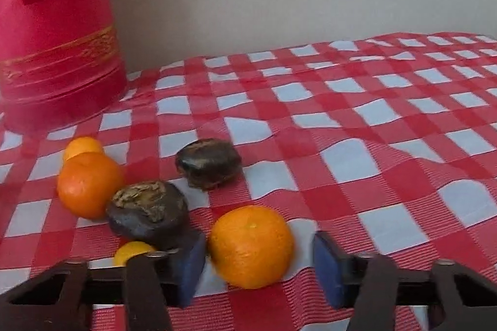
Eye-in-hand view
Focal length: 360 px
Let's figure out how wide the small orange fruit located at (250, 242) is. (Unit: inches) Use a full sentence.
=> The small orange fruit located at (250, 242) has a width of 1.4 in.
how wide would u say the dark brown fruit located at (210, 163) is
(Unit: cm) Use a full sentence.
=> From the image, the width of the dark brown fruit located at (210, 163) is estimated at 3.6 cm.
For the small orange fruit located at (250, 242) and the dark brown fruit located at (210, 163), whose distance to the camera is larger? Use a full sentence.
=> Out of the small orange fruit located at (250, 242) and the dark brown fruit located at (210, 163), the one further from the camera is the dark brown fruit.
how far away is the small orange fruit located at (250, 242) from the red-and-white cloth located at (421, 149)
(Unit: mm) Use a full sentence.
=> The 3D distance between the red-and-white cloth located at (421, 149) and the small orange fruit located at (250, 242) comes to 160 mm.
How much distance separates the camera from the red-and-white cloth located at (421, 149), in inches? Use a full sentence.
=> The red-and-white cloth located at (421, 149) lies at roughly 9.6 in from the camera.
